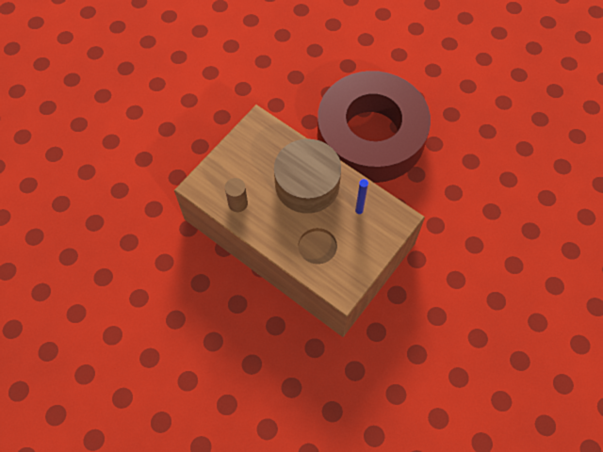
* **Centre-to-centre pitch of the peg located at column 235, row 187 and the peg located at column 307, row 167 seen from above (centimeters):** 3.7
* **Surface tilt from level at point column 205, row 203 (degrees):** 0
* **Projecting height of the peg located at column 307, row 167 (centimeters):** 1.7
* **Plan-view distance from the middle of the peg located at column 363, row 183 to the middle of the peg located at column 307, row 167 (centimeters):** 3.0
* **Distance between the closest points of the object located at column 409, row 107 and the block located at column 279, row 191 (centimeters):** 1.0
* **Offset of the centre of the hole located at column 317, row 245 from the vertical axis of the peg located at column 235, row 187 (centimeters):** 4.6
